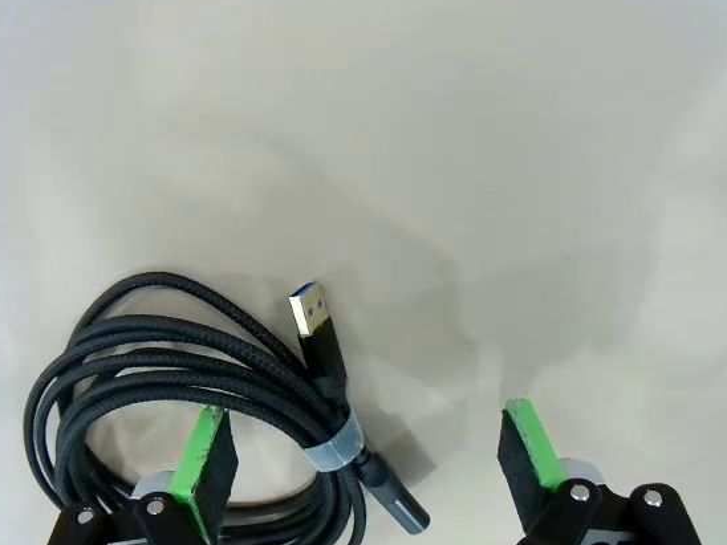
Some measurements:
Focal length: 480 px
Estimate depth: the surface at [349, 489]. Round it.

approximately 14 cm

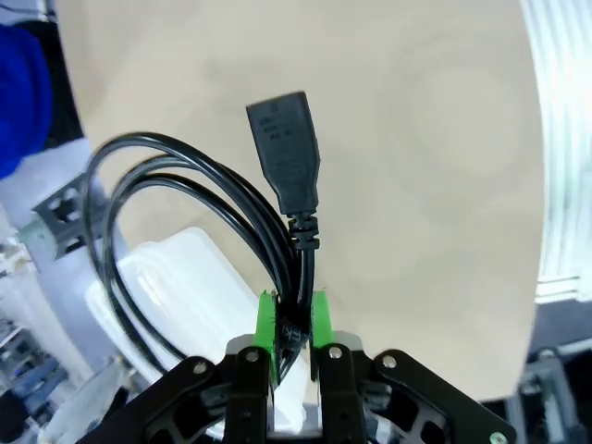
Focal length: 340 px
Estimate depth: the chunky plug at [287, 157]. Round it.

approximately 13 cm

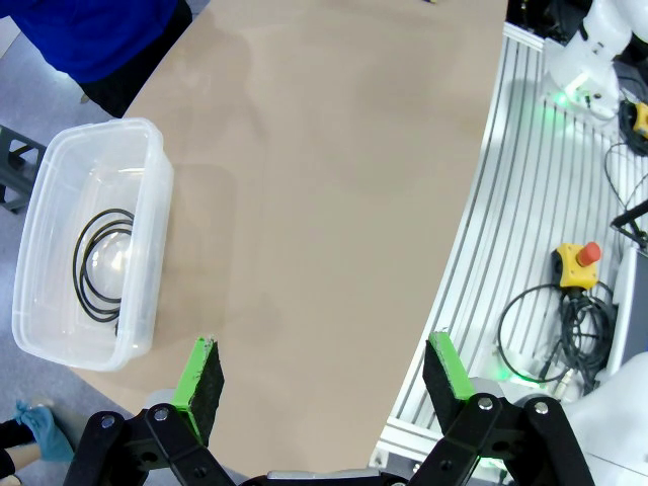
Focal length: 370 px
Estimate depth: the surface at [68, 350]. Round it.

approximately 42 cm

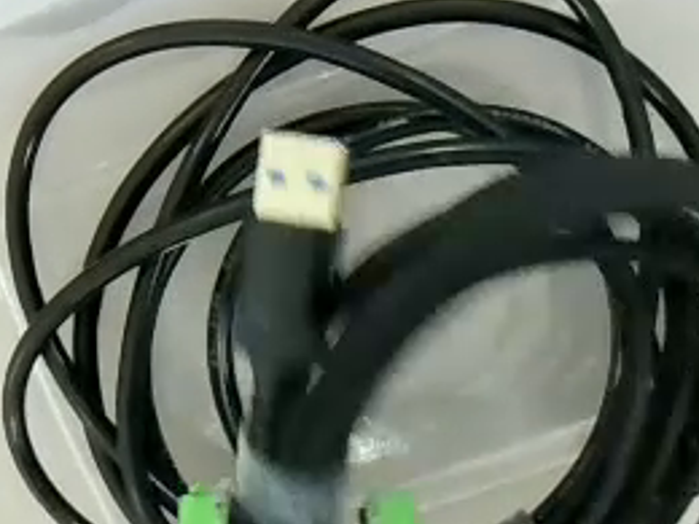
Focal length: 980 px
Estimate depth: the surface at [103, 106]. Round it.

approximately 23 cm

